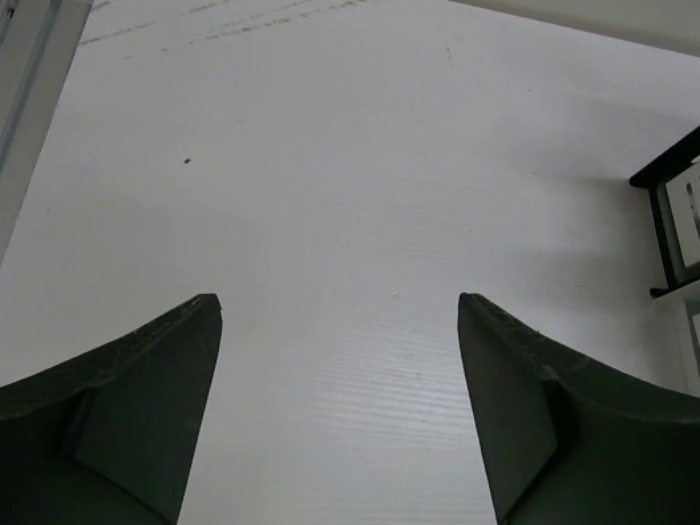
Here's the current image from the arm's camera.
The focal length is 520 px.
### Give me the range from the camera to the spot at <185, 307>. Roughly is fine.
13 centimeters

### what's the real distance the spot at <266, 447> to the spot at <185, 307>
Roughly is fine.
20 centimeters

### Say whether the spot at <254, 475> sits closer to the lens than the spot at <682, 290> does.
yes

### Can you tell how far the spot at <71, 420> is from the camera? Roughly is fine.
7 centimeters

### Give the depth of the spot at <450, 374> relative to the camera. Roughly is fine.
35 centimeters

